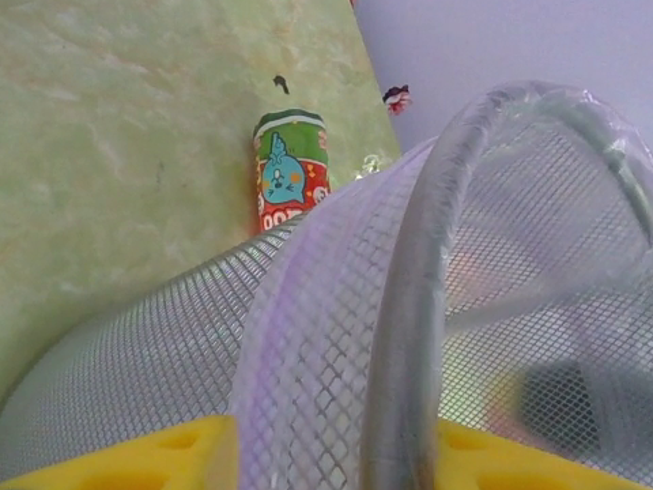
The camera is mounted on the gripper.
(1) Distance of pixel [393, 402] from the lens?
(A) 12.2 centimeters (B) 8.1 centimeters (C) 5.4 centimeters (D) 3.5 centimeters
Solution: (B) 8.1 centimeters
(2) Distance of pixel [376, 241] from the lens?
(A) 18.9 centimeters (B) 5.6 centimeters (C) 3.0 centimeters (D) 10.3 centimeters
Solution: (D) 10.3 centimeters
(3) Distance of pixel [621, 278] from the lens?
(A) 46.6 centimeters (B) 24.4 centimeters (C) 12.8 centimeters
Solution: (B) 24.4 centimeters
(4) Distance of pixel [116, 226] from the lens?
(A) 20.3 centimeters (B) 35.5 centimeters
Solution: (B) 35.5 centimeters
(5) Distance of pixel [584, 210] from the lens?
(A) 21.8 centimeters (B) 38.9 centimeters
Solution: (A) 21.8 centimeters
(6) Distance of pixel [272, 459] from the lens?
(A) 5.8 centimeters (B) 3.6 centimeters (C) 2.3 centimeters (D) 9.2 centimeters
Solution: (D) 9.2 centimeters
